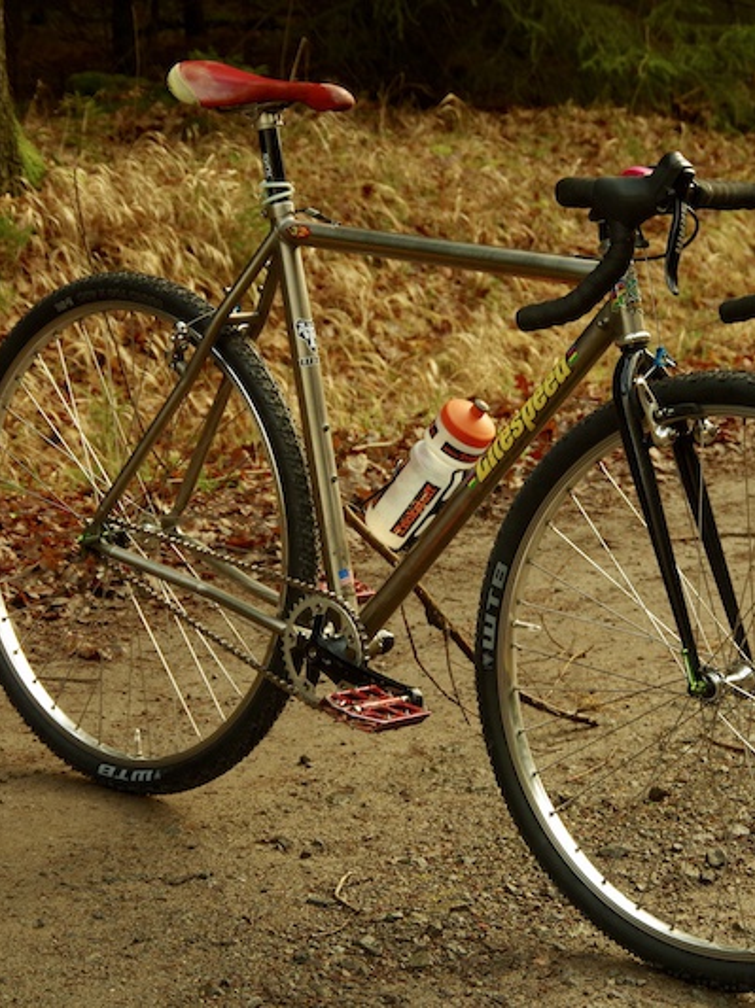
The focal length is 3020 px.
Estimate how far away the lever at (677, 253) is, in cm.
317.3
